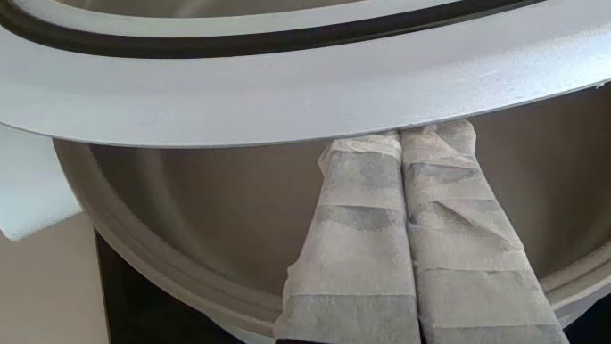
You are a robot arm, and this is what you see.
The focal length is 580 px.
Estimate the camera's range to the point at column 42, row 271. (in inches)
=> about 14.4 in
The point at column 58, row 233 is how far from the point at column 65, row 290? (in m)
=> about 0.039 m
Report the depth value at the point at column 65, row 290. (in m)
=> about 0.357 m
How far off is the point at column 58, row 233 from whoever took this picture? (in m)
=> about 0.376 m
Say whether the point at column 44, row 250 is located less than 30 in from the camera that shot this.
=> yep
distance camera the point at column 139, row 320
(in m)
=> about 0.340 m
